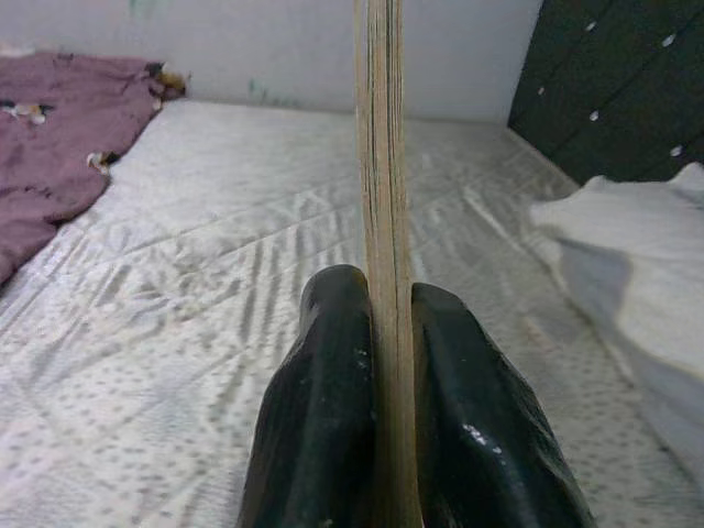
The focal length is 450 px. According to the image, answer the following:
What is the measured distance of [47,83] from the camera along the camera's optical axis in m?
1.198

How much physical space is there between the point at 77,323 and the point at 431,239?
0.586m

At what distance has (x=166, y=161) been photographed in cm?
99.5

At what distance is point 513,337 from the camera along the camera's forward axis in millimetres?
648

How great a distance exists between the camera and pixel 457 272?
0.767 meters

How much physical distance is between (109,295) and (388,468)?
0.645 meters

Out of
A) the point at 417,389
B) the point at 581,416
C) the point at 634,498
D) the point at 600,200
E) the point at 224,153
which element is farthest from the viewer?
the point at 224,153

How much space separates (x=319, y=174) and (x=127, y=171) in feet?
1.338

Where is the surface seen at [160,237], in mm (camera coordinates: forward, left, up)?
(751, 323, 43)

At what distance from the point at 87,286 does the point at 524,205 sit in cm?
88.0

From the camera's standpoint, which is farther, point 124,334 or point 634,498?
point 124,334

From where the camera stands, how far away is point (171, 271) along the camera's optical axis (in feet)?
2.225

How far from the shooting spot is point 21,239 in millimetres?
670

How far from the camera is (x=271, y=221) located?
2.727 feet

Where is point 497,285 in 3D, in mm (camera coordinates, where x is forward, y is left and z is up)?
(753, -244, -38)

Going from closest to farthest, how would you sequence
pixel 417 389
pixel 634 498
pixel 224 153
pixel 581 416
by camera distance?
pixel 417 389
pixel 634 498
pixel 581 416
pixel 224 153

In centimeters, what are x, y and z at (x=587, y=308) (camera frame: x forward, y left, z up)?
(67.0, -35.4, -6.9)

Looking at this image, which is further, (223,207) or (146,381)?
(223,207)

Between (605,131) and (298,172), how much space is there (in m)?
0.734

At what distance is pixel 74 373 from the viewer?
0.506 metres

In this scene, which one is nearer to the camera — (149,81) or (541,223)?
(541,223)

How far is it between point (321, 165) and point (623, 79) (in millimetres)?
715

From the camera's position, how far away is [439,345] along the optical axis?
0.070m
